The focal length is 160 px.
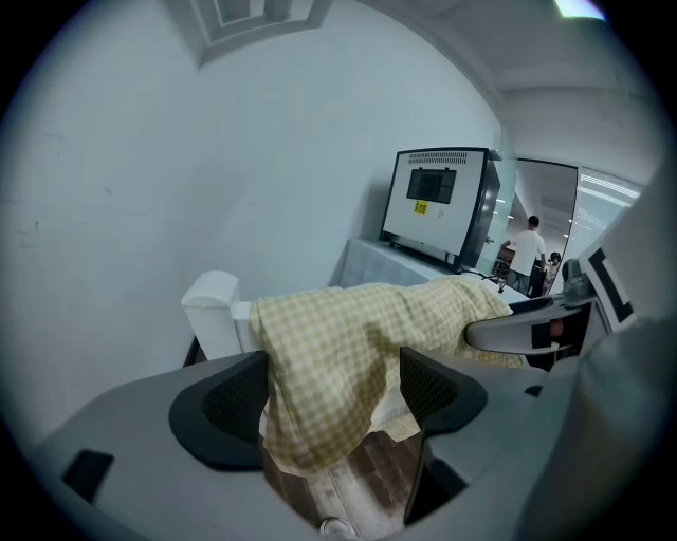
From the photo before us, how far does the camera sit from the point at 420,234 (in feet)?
2.041

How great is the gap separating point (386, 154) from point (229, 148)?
2.672 ft

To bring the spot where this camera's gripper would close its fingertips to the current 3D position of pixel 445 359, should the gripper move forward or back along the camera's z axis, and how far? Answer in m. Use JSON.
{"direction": "back", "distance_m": 0.052}

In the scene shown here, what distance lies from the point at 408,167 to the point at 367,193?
0.901 feet

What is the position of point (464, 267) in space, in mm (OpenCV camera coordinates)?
(531, -20, 568)

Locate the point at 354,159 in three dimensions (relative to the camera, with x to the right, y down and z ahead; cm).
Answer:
(8.7, -60.0, 73.5)

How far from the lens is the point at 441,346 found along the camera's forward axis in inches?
3.97

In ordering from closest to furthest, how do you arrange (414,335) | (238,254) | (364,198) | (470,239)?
(414,335), (470,239), (238,254), (364,198)

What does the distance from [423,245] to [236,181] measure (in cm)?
88.7

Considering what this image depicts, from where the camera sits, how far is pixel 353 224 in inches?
35.03

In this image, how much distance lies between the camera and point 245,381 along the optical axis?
0.055m

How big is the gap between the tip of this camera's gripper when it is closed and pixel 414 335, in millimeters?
46

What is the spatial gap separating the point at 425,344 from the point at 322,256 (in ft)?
2.726

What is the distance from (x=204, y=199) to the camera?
57.1cm

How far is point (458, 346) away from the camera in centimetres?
11.0

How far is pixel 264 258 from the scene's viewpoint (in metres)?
0.794

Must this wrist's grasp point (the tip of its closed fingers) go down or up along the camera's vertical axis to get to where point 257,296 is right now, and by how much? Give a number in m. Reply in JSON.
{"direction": "down", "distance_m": 0.085}

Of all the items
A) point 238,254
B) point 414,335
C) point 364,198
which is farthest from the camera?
point 364,198

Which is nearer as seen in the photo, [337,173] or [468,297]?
[468,297]

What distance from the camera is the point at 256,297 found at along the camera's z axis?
859 mm

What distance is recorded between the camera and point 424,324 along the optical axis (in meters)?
0.101

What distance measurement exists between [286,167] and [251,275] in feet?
1.897

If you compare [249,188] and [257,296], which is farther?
[257,296]

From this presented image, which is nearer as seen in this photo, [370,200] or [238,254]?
[238,254]

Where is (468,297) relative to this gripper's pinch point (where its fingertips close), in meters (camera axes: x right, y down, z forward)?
(0.135, -0.026, 0.037)

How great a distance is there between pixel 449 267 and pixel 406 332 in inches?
24.35

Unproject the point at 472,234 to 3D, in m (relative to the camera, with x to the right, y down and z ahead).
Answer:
(0.476, -0.137, 0.462)
